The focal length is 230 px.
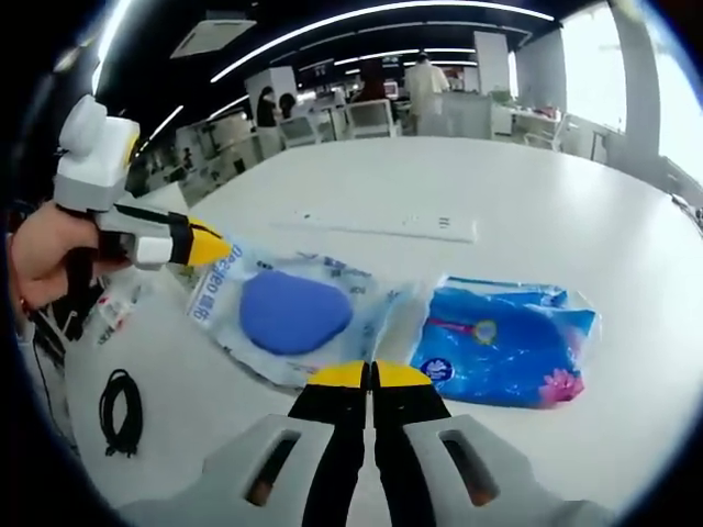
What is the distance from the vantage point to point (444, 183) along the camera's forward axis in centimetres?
36.9

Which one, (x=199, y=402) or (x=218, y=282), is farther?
(x=218, y=282)

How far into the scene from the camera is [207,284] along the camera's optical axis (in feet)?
0.669

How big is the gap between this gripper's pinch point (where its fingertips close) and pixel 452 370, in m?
0.050

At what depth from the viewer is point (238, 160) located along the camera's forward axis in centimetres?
398.9

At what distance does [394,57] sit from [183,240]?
340.6cm

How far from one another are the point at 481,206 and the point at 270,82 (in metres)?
5.885

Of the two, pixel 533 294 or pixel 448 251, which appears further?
pixel 448 251

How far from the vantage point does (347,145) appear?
743 millimetres

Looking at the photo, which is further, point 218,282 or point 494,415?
point 218,282

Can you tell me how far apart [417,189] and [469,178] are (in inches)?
4.40

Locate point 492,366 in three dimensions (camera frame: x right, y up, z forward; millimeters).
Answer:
(85, -72, 124)

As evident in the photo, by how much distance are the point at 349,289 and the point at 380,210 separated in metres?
0.160

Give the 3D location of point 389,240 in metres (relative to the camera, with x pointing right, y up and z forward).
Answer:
(0.029, 0.017, 0.264)

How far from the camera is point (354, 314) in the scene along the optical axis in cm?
17.8

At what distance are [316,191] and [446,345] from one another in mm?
368

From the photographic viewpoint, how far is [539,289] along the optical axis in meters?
0.163

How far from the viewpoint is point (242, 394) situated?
138 mm

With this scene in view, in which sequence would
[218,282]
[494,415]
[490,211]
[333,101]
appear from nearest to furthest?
[494,415]
[218,282]
[490,211]
[333,101]

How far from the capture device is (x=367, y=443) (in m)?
0.107

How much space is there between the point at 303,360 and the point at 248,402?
0.189 ft

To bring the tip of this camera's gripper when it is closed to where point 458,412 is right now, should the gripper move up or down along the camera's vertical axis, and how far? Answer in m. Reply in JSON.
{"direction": "down", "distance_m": 0.042}

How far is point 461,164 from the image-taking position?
0.446 metres

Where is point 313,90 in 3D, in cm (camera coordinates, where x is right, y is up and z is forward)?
(-74.2, 244.7, 274.2)

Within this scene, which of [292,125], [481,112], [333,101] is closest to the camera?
[481,112]

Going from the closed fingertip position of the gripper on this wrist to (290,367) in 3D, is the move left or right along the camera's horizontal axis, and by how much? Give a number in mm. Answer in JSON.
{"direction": "left", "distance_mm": 65}

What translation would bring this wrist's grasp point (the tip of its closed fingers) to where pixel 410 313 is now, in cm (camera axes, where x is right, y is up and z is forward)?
(2.4, 1.1, 4.5)
